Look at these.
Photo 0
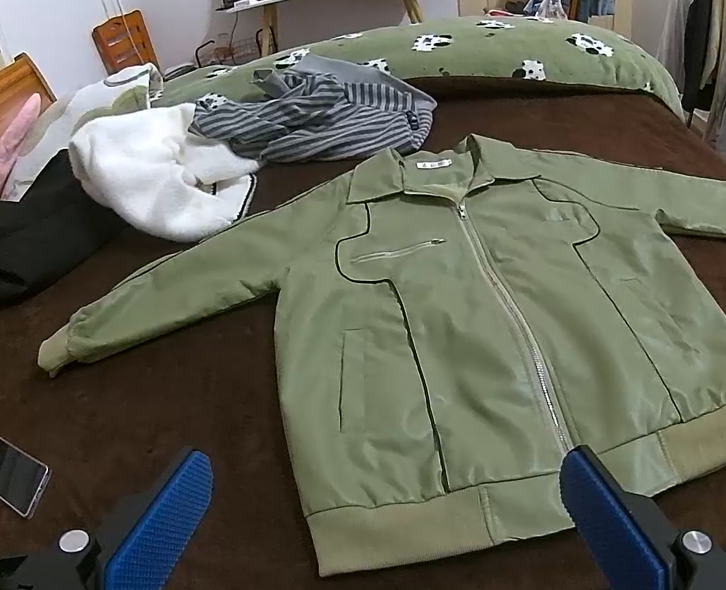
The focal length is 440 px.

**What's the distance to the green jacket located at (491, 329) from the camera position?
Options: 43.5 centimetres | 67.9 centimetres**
43.5 centimetres

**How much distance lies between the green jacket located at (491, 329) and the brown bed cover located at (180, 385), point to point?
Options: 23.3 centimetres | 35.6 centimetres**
35.6 centimetres

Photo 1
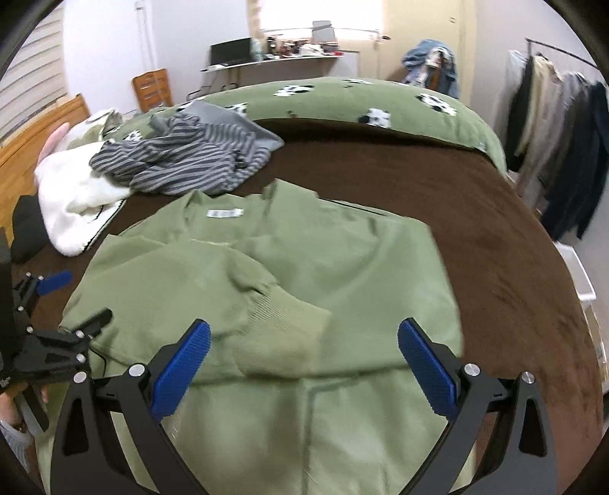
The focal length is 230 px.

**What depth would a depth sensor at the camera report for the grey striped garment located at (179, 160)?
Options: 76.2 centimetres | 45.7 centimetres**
45.7 centimetres

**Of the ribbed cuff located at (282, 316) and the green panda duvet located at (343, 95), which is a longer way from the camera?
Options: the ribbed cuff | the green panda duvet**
the green panda duvet

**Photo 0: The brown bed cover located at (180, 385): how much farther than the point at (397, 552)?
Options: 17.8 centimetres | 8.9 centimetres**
17.8 centimetres

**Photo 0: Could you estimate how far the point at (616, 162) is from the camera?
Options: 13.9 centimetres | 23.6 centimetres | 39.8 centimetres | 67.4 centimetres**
67.4 centimetres

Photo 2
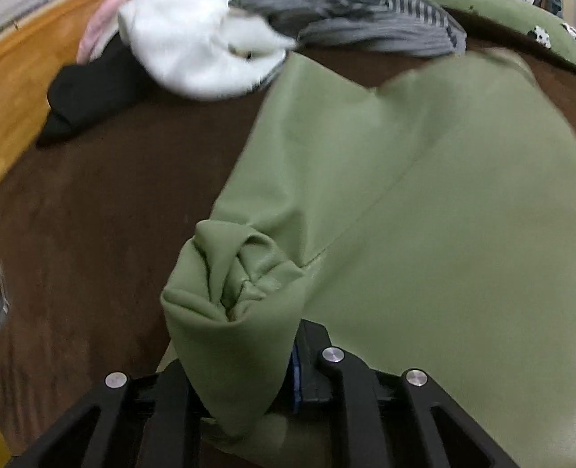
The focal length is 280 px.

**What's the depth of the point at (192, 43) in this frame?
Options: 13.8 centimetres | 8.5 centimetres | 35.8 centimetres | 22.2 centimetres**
35.8 centimetres

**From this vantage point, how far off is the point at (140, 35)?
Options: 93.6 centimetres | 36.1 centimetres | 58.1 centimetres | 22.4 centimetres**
36.1 centimetres

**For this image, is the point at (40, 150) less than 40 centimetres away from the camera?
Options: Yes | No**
No

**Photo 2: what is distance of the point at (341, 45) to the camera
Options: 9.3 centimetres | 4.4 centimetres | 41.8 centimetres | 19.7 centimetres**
41.8 centimetres

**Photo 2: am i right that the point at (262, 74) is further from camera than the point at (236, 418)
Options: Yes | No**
Yes

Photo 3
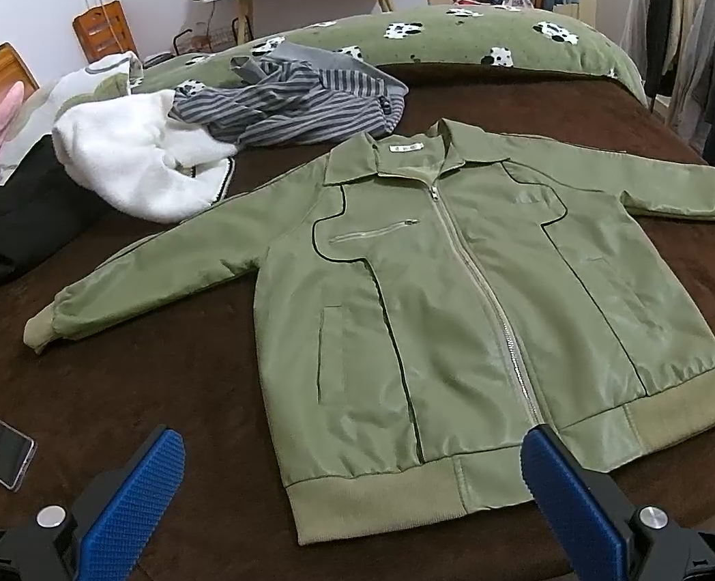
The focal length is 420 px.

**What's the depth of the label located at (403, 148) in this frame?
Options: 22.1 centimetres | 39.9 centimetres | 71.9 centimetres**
71.9 centimetres

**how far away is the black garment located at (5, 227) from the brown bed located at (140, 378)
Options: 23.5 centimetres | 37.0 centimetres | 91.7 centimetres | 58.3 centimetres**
58.3 centimetres

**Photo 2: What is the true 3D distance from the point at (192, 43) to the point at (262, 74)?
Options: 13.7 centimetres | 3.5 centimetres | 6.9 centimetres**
13.7 centimetres

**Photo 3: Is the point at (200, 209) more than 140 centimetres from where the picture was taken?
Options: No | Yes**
No

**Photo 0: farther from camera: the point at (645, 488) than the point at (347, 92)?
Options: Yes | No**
No

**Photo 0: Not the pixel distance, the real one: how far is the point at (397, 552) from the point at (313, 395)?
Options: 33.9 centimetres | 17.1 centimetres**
17.1 centimetres

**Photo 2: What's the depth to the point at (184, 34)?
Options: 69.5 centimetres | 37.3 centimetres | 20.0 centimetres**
37.3 centimetres

